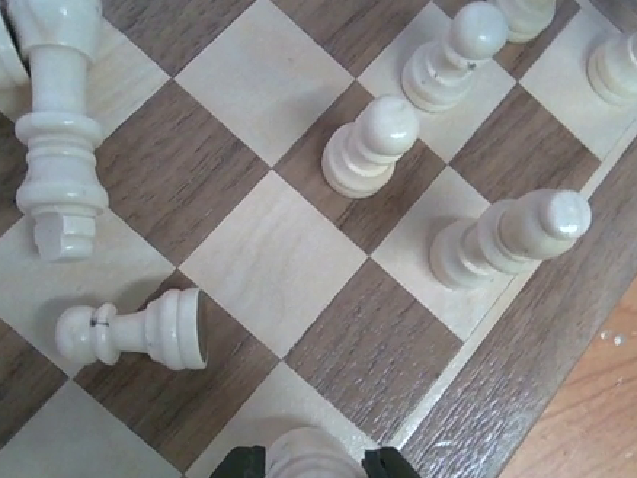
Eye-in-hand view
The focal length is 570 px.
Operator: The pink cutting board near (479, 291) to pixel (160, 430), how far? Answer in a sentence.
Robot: I don't see a pink cutting board.
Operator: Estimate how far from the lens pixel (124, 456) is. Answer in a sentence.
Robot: The depth is 11.0 cm.
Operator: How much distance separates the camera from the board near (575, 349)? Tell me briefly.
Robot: About 13.7 cm from the camera.
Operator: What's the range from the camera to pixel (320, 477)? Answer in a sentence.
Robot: I'd say 8.0 cm.
